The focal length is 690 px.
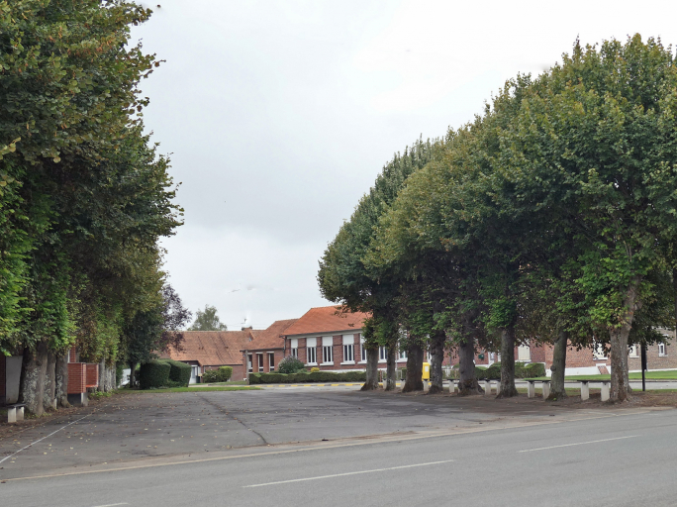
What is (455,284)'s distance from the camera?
3303cm

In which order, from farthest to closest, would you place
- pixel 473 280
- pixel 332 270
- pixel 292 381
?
pixel 292 381
pixel 332 270
pixel 473 280

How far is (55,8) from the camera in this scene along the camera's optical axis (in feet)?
52.0

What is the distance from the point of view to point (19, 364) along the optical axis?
31020 mm

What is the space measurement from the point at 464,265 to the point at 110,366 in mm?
30851

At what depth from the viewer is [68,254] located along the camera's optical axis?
22.7 meters

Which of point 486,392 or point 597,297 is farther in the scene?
point 486,392

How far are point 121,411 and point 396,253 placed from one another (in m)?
13.8

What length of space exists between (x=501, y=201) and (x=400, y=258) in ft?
30.4

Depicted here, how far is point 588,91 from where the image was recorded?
23.0 meters

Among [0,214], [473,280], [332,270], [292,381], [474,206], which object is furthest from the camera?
[292,381]

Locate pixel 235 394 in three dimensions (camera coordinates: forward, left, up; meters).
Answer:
(42.91, 6.45, -8.81)

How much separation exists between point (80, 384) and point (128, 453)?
21.1 meters

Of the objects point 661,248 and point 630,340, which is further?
point 630,340

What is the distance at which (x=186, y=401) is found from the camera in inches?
1374

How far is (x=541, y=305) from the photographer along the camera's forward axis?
25.9m

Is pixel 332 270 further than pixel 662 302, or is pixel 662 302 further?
pixel 332 270

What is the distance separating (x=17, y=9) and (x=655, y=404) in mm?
21281

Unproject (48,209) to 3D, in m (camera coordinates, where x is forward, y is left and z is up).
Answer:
(18.22, 7.65, 1.16)

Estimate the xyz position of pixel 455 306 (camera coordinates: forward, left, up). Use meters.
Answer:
(32.84, -5.62, -2.54)

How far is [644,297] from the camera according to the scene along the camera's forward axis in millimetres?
22814

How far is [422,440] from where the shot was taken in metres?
15.2

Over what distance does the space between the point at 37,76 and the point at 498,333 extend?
2417 cm
